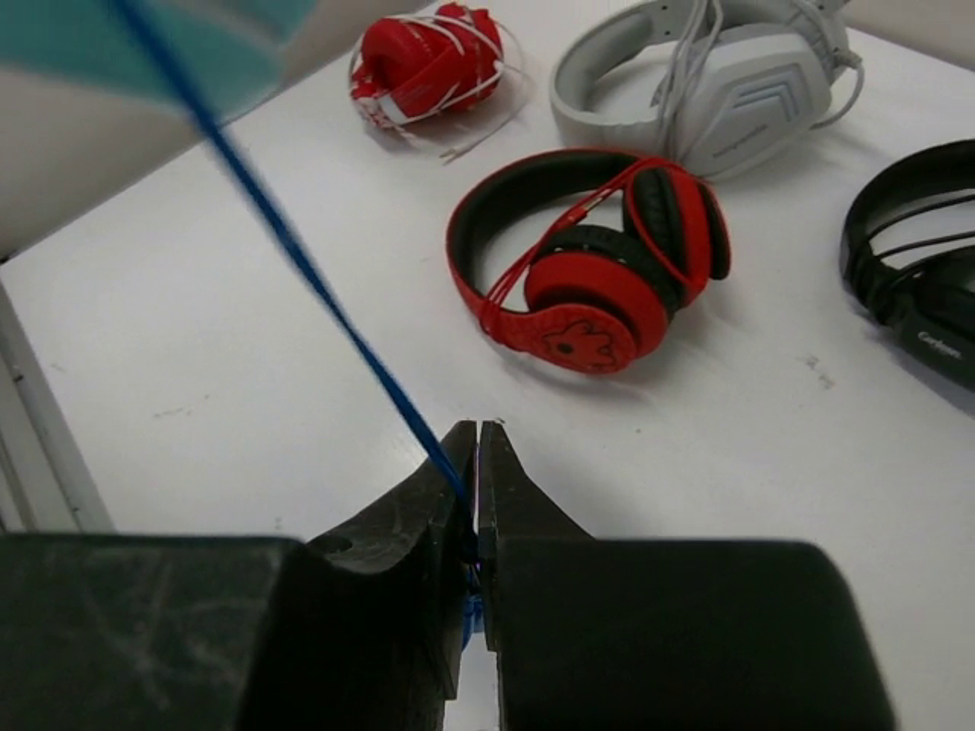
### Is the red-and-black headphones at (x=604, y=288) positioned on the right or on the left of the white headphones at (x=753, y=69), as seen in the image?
left

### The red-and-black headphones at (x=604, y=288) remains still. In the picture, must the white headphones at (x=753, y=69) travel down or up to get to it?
down

